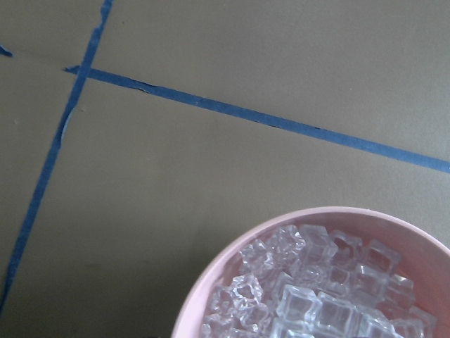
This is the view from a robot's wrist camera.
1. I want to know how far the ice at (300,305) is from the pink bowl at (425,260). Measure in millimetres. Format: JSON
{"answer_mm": 90}
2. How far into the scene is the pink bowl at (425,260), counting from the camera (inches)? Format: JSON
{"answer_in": 8.6}
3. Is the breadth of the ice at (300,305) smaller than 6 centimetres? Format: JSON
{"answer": true}
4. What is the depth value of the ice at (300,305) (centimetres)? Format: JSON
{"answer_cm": 23.3}
